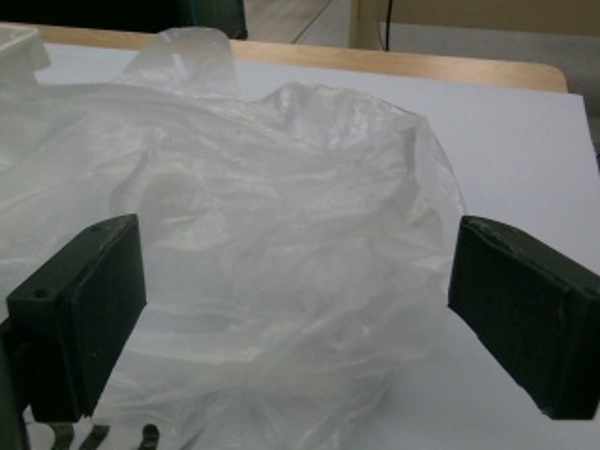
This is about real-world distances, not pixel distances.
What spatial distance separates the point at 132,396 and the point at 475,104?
31.2 centimetres

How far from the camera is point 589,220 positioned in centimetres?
23.7

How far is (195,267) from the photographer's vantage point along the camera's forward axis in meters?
0.203

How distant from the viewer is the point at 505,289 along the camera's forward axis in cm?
8.3

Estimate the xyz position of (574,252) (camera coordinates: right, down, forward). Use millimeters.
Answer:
(143, 14, 222)

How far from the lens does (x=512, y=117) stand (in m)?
0.313

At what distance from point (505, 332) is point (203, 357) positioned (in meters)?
0.126

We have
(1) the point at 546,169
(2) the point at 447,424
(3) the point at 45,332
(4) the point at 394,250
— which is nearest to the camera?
(3) the point at 45,332

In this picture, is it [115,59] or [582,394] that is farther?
[115,59]

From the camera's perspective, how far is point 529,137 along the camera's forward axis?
295 mm

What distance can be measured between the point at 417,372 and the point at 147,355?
11.6cm

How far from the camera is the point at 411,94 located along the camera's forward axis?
1.133ft

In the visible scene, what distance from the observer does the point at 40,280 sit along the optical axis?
6.5 centimetres

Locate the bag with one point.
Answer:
(254,261)

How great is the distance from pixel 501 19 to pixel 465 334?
1396 mm

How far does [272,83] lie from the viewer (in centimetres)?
37.3

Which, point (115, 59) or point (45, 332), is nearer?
point (45, 332)

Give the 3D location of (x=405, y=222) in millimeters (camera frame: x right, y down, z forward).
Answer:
(56, -2, 223)
